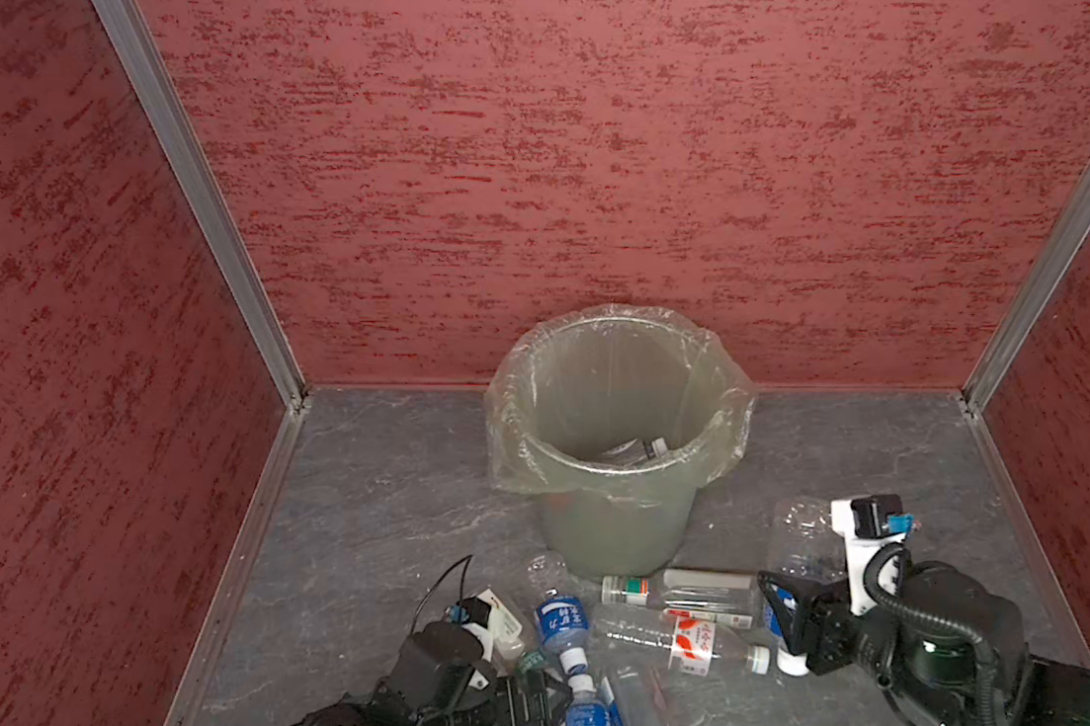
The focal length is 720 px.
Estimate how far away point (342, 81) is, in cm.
86.9
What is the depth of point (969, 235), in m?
1.03
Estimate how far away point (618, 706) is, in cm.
85.0
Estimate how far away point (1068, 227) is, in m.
0.99
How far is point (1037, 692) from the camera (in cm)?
48.3
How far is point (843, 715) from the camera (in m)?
0.89
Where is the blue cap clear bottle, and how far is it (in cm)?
(642, 702), 86.7 cm
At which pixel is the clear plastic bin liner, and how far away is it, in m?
(590, 406), 1.023 m
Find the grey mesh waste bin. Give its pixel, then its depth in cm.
(617, 419), 100.8 cm
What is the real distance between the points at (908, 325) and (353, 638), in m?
0.97
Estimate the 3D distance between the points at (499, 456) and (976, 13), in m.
0.74
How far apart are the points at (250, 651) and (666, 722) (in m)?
0.55
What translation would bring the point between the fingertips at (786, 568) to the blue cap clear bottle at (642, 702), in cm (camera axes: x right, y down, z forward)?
-12.3, 19.4, 20.2
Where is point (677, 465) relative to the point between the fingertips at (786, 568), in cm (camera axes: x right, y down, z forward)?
-8.9, -9.4, 11.6
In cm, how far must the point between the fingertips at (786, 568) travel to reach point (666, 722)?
30.5
